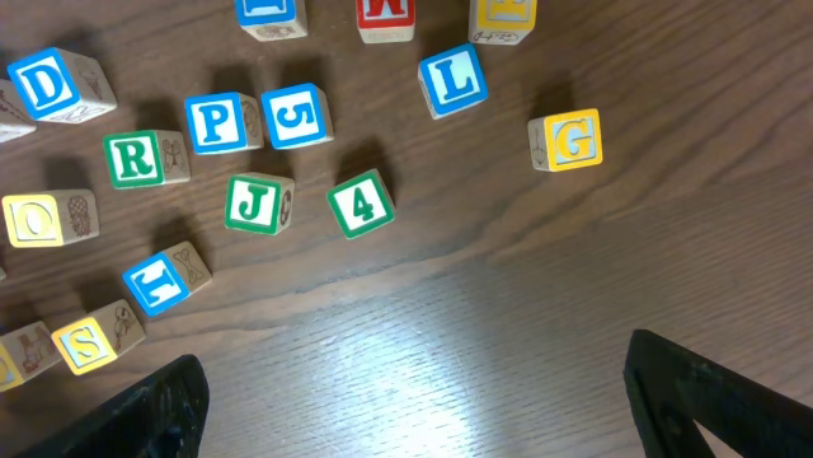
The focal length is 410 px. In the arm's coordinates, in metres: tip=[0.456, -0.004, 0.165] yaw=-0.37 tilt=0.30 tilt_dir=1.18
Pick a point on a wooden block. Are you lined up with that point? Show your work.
Wooden block: at (52, 216)
Where the gripper would land: (402, 247)
Gap right in the image ≈ -0.198 m
Gap up in the image ≈ 0.022 m
Image right, in the arm's axes = (cos(yaw), sin(yaw)) = (cos(-0.37), sin(-0.37)) = (0.932, -0.362)
Image up, in the arm's axes = (-sin(yaw), cos(yaw)) = (0.362, 0.932)
Move = gap right × image right + gap up × image up = -0.198 × (0.932, -0.362) + 0.022 × (0.362, 0.932) = (-0.177, 0.092) m
Target = tip + move = (0.456, -0.004) + (-0.177, 0.092) = (0.279, 0.088) m
Distance to move = √((-0.177)² + 0.092²) = 0.199 m
Lined up (within 0.02 m)? 0.199 ≥ 0.02, so no
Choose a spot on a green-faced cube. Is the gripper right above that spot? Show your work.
Green-faced cube: at (147, 158)
Where the gripper would land: (402, 247)
Gap right in the image ≈ -0.140 m
Gap up in the image ≈ 0.055 m
Image right, in the arm's axes = (cos(yaw), sin(yaw)) = (cos(-0.37), sin(-0.37)) = (0.932, -0.362)
Image up, in the arm's axes = (-sin(yaw), cos(yaw)) = (0.362, 0.932)
Move = gap right × image right + gap up × image up = -0.140 × (0.932, -0.362) + 0.055 × (0.362, 0.932) = (-0.111, 0.102) m
Target = tip + move = (0.456, -0.004) + (-0.111, 0.102) = (0.345, 0.098) m
Distance to move = √((-0.111)² + 0.102²) = 0.151 m
Lined up (within 0.02 m)? 0.151 ≥ 0.02, so no
